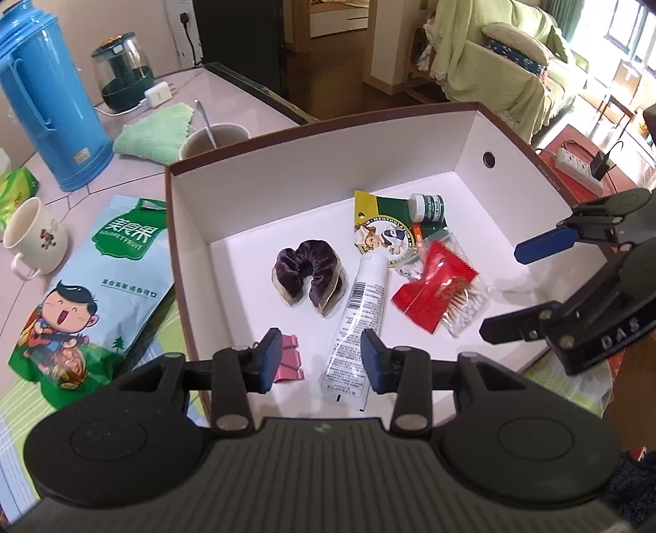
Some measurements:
> the camera and pixel x=297, y=337 more than 4.6 in apart? Answer yes or no.
Yes
> the camera and pixel x=499, y=142 more than 4.7 in apart? Answer yes or no.
Yes
> the camera and pixel x=420, y=75 more than 30 in apart? Answer yes or no.
Yes
> the camera and pixel x=150, y=142 more than 9 in apart? Answer yes or no.
Yes
